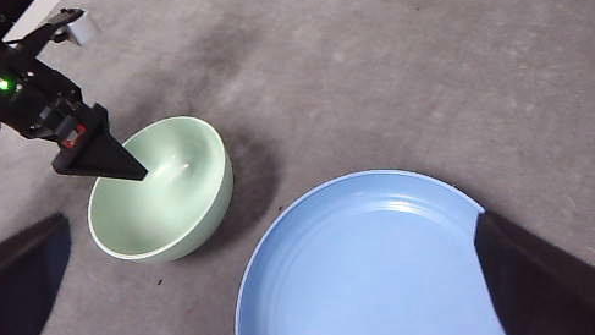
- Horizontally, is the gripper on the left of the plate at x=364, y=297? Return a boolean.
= True
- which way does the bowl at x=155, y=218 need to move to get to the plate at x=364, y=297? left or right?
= right
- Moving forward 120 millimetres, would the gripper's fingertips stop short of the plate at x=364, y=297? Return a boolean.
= True
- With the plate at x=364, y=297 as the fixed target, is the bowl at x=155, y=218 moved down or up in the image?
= down
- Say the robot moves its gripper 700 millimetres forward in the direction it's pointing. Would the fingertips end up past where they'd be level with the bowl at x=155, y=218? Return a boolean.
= True
